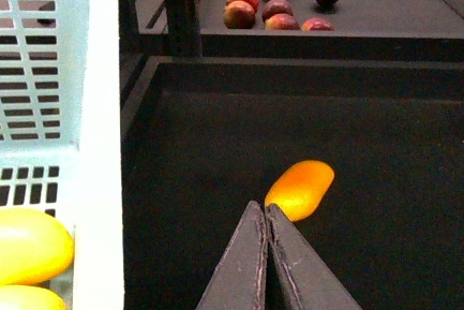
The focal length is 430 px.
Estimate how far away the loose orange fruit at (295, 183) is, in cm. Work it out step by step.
Physical size ≈ 6.8 cm
Edges: (281, 175), (321, 200)
Apparent size = √((321 − 281)² + (200 − 175)²) = 47 px
Depth = focal length × physical size / apparent size = 430 × 6.8 / 47 = 62.2 cm
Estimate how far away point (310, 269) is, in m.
0.08
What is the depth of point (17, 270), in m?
0.28
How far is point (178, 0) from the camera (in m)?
0.80
